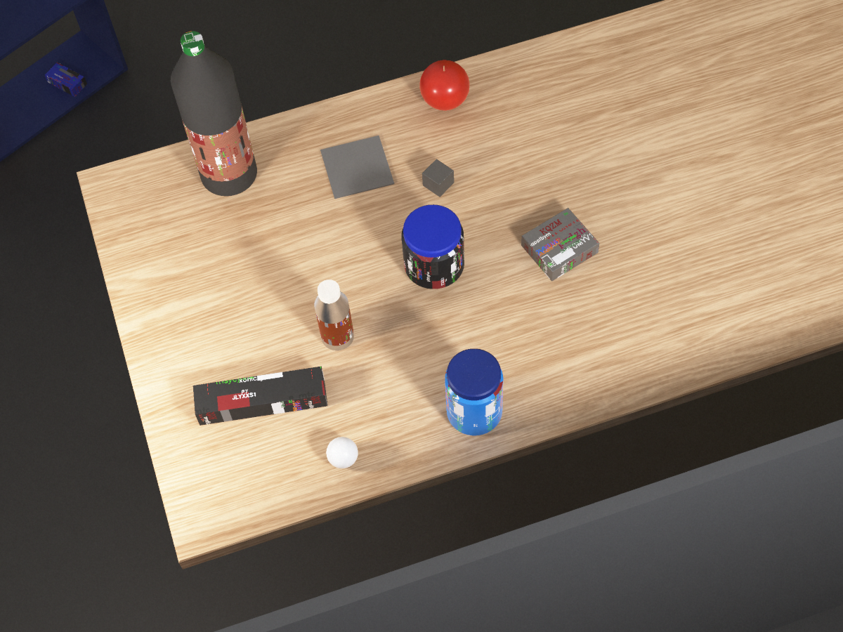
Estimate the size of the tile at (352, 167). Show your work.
Physical size ≈ 9.3 cm
Edge pixels: (327, 174), (386, 159)
Size in the image = √((386 - 327)² + (174 - 159)²) = 61 px
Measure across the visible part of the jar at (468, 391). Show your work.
Physical size ≈ 7.5 cm
Edge pixels: (445, 391), (502, 391)
Size in the image = 502 - 445 = 57 px
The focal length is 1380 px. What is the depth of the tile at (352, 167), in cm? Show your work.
Depth = focal length × physical size / size in the image = 1380 × 9.3 / 61 = 210.4 cm
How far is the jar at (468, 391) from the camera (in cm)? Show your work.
Depth = focal length × physical size / size in the image = 1380 × 7.5 / 57 = 181.6 cm
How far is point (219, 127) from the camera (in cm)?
196.3
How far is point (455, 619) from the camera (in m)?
1.78
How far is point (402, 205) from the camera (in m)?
2.09
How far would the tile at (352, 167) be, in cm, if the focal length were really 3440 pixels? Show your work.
Depth = focal length × physical size / size in the image = 3440 × 9.3 / 61 = 524.5 cm
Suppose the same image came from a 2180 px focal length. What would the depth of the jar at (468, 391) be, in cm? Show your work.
Depth = focal length × physical size / size in the image = 2180 × 7.5 / 57 = 286.8 cm
